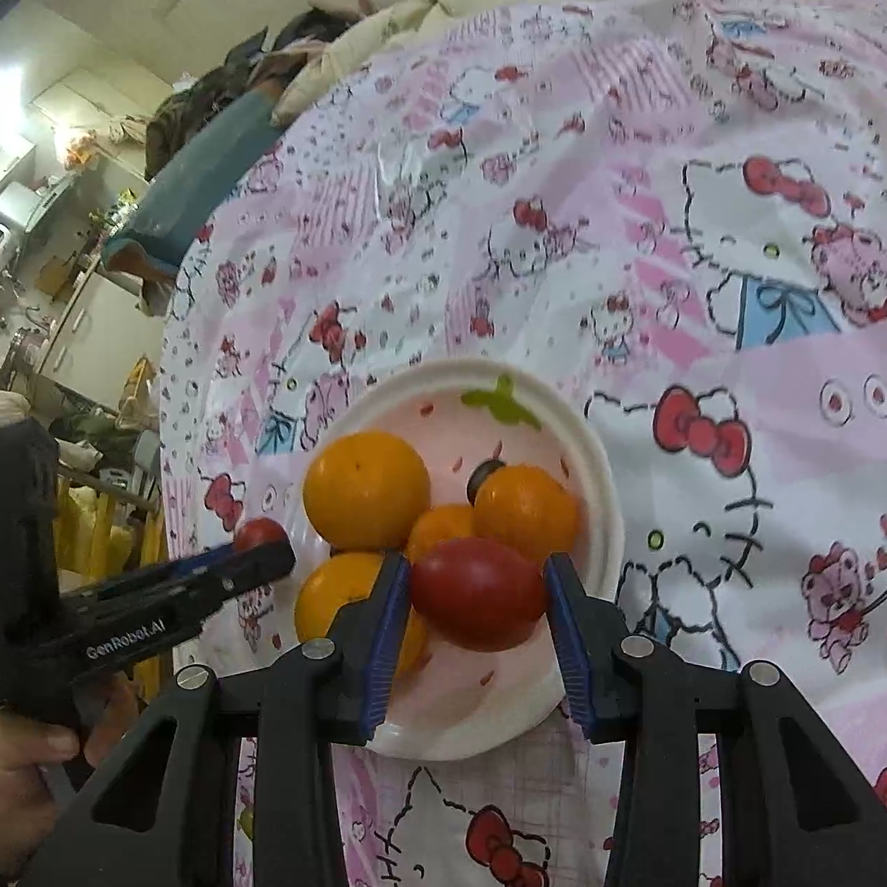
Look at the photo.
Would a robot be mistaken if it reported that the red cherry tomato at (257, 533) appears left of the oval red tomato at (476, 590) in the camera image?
no
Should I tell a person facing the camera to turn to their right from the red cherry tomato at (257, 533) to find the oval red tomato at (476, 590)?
no
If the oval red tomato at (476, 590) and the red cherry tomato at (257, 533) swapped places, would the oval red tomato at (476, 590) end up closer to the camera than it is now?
no
